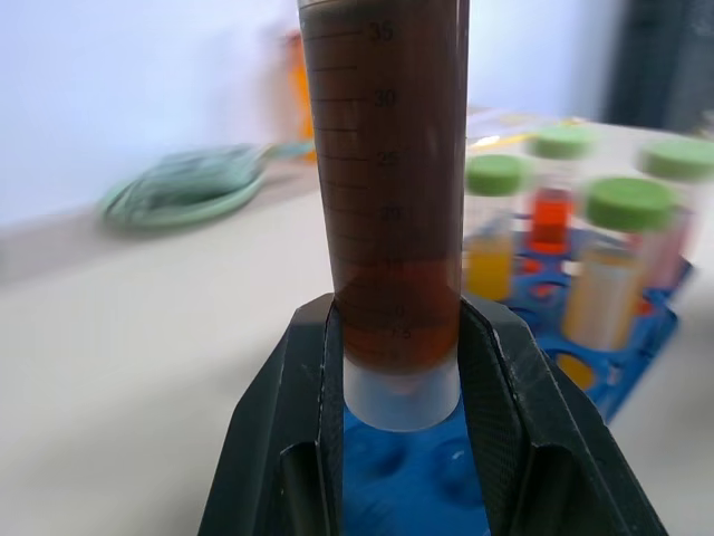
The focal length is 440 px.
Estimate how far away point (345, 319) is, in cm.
9.2
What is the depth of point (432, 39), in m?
0.07
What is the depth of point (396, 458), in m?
0.16
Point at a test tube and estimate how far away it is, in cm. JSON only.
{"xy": [385, 58], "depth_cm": 6.5}
